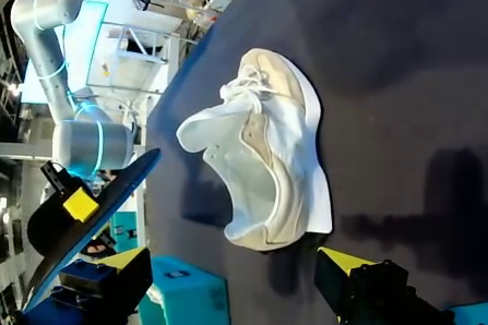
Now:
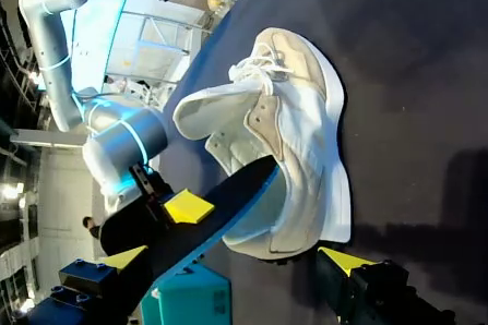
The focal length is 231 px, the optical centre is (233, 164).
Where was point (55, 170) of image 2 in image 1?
[37, 184]
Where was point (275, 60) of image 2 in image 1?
[261, 80]
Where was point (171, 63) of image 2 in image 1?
[150, 73]
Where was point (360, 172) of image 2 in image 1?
[338, 173]
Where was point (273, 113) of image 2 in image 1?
[262, 129]
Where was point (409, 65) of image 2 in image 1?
[377, 82]
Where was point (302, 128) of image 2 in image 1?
[287, 139]
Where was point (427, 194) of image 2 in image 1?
[394, 188]
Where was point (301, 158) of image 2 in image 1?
[287, 165]
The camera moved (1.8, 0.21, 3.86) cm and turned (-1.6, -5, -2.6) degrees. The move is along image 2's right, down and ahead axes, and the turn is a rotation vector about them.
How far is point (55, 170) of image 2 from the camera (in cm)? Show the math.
Same point in image 1: (37, 184)
Lens distortion: too large to triangulate
Estimated depth ≈ 595.6 cm
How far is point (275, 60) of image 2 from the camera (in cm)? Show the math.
Same point in image 1: (261, 80)
Lens distortion: too large to triangulate
Estimated depth ≈ 23.0 cm
